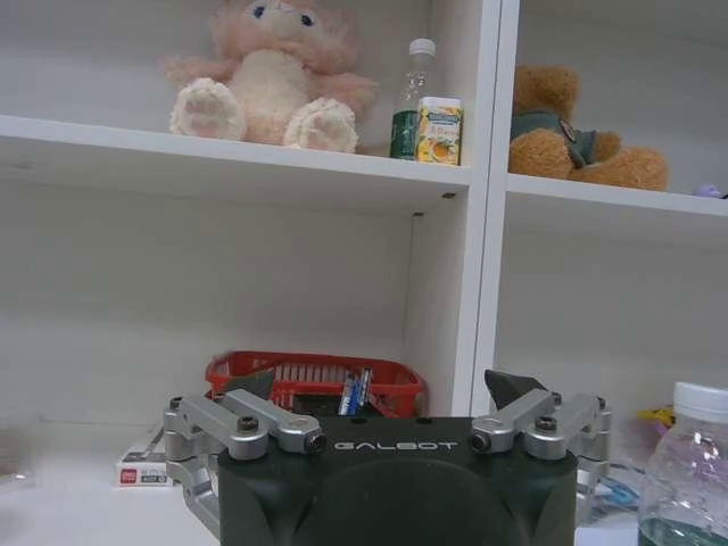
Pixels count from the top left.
Find out if the point at <561, 107> is farther than 370 mm from the camera Answer: Yep.
Please tell me the depth of the point at <620, 93> as seen from the camera. Answer: 712 mm.
How far do you reckon the point at <33, 421> is from the point at <561, 107>? Answer: 821 mm.
How much distance lies between the point at <478, 68> and the point at <264, 281>, point to point? Answer: 390 mm.
In the actual world, the point at <631, 270> is how far from the point at <620, 93>? Answer: 284 mm.
What's farther from the viewpoint: the point at <33, 421> or the point at <478, 68>? Answer: The point at <33, 421>.
How far back from the lens is the point at <631, 270>? Answer: 707 mm.
The point at <322, 196> is it farther from camera than the point at <264, 281>? Answer: Nope.
